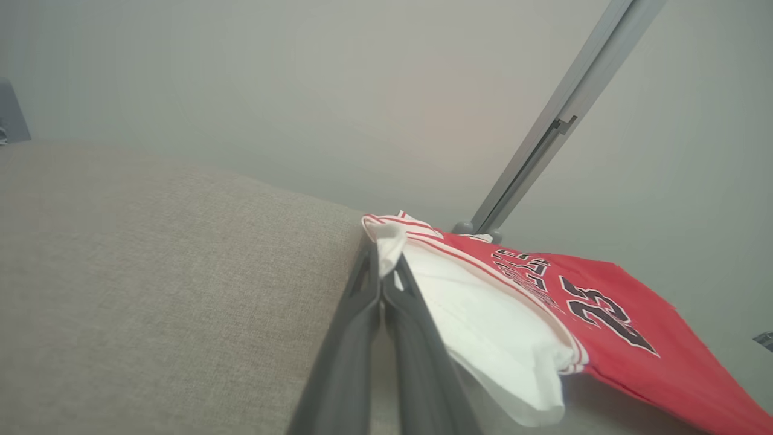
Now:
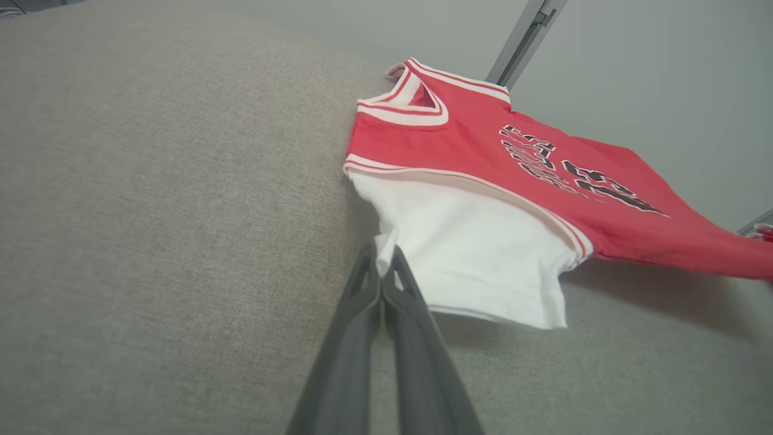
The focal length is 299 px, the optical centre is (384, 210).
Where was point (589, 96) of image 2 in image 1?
[614, 207]
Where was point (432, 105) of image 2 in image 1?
hidden
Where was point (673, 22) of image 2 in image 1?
[713, 130]
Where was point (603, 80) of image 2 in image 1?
[631, 190]
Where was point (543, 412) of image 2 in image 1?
out of view
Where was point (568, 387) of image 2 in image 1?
out of view
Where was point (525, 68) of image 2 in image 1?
[539, 178]
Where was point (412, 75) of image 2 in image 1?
hidden
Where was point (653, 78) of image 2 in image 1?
[688, 188]
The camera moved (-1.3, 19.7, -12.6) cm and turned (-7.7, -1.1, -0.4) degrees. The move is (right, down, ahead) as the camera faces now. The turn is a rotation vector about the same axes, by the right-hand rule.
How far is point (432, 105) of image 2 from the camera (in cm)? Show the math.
In image 1: hidden, so can't triangulate
Depth ≈ 30.7 cm
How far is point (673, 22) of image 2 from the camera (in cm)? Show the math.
In image 1: (713, 130)
Lens distortion: too large to triangulate
Depth ≈ 59.7 cm
